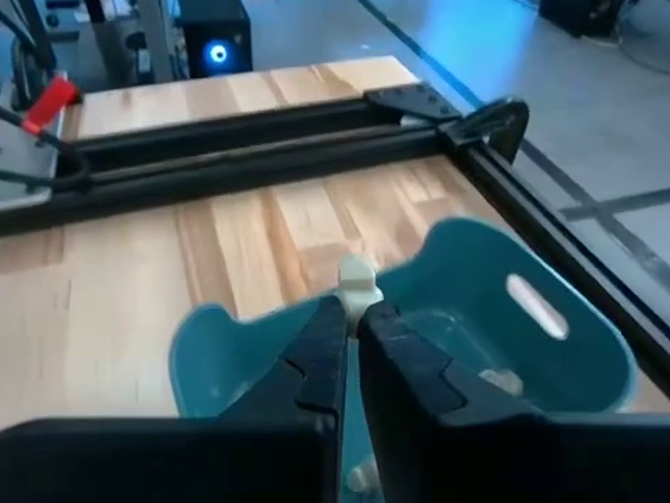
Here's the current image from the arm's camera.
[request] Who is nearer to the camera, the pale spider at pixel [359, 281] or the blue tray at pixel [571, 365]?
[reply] The pale spider
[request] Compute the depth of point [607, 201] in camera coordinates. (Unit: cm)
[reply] 170.7 cm
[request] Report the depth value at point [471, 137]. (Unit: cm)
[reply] 33.5 cm
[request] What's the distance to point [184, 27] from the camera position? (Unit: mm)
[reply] 1523 mm
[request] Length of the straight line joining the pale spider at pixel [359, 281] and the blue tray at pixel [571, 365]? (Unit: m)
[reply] 0.124 m
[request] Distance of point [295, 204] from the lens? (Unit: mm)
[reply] 310 mm
